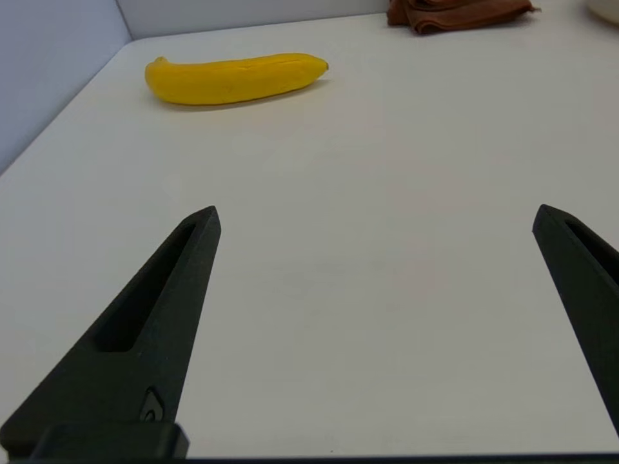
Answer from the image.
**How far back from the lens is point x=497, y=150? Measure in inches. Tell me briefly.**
Somewhere near 11.6 inches.

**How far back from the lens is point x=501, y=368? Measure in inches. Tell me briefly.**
Somewhere near 6.8 inches.

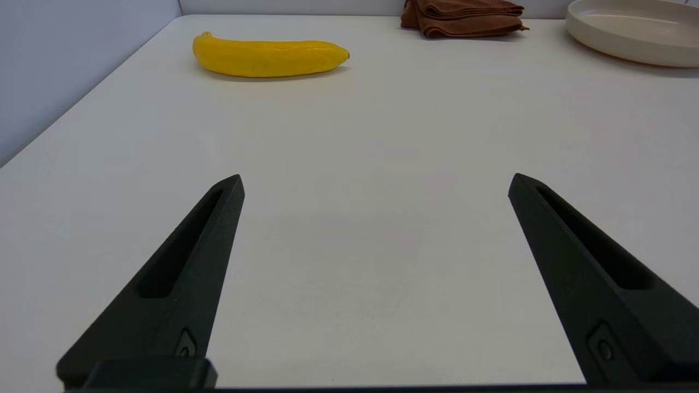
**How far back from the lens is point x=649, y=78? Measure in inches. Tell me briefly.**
Somewhere near 16.1 inches.

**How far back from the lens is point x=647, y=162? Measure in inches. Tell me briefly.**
Somewhere near 11.3 inches.

